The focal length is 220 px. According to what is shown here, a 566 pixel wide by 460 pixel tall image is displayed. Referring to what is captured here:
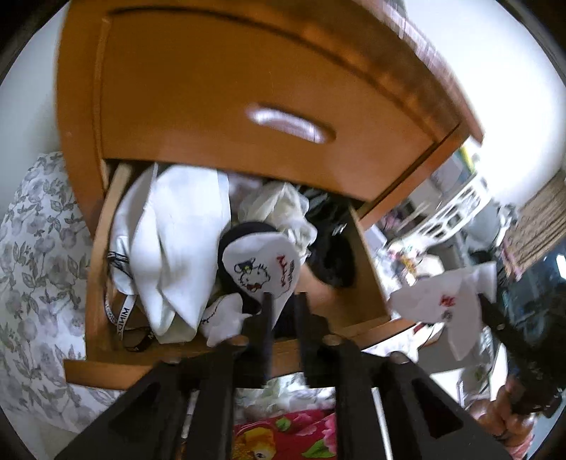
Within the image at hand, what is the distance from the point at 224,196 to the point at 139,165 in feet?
0.42

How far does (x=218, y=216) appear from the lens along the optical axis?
0.743 feet

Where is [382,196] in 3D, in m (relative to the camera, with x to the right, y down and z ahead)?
(0.159, -0.074, 0.313)

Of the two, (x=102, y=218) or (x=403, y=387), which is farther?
(x=102, y=218)

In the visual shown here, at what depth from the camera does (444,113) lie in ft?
0.56

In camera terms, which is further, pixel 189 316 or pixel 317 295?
pixel 317 295

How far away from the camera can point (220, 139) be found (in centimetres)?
18.4

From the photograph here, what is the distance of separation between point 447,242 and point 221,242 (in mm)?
1063

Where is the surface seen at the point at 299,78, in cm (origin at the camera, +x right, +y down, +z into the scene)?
(1.4, -13.6, 14.1)

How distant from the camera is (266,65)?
0.13m

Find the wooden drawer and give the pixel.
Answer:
[96, 283]

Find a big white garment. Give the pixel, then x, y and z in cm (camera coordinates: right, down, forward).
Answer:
[177,241], at (-9.3, -0.2, 17.8)

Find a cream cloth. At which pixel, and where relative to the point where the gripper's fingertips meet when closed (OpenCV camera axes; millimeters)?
(279,209), offset (-2, -75, 127)

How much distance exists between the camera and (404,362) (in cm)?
6.1

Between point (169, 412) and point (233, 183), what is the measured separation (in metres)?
0.29

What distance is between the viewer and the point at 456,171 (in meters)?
0.51

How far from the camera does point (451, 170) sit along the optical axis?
53.1 cm

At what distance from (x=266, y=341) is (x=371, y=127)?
0.23 metres

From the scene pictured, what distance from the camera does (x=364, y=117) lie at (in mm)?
184

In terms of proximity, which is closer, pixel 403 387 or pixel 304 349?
pixel 403 387
